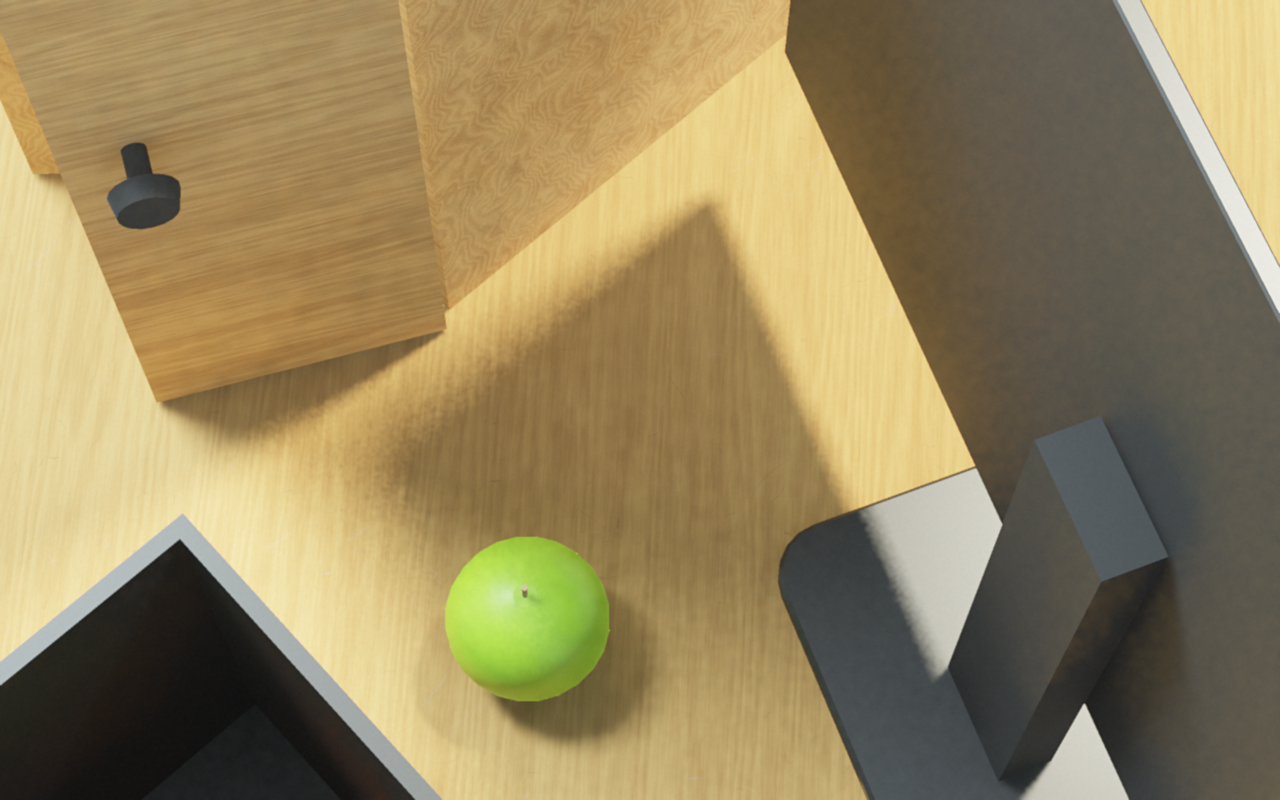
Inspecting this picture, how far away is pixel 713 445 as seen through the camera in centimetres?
123.1

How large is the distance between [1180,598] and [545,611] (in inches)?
12.12

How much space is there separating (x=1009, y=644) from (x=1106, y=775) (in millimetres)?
133

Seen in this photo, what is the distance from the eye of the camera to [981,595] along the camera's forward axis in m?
1.08

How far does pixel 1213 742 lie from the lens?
0.94 meters

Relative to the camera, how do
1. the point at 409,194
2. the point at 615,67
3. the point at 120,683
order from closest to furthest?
the point at 120,683, the point at 409,194, the point at 615,67

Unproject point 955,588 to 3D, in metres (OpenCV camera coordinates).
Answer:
(0.139, 0.083, 1.195)

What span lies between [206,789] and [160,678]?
111mm

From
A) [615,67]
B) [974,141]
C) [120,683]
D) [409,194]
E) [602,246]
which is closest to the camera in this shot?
[974,141]

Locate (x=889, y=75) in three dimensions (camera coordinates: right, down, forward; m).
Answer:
(0.097, -0.126, 1.051)

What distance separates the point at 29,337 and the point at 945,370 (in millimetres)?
429

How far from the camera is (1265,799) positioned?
0.91 metres

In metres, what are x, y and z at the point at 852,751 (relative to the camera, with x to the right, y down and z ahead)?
(0.092, 0.152, 1.167)

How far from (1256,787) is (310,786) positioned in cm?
43.4

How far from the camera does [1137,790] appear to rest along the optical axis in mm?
1056

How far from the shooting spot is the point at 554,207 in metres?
1.26

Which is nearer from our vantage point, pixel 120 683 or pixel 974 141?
pixel 974 141

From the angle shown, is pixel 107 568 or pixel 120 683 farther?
pixel 107 568

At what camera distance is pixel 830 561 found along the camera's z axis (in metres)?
1.20

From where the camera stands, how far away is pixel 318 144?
1.06m

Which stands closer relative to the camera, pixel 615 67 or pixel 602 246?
pixel 615 67

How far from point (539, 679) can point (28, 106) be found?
0.35 metres

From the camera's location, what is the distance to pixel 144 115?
3.285 feet
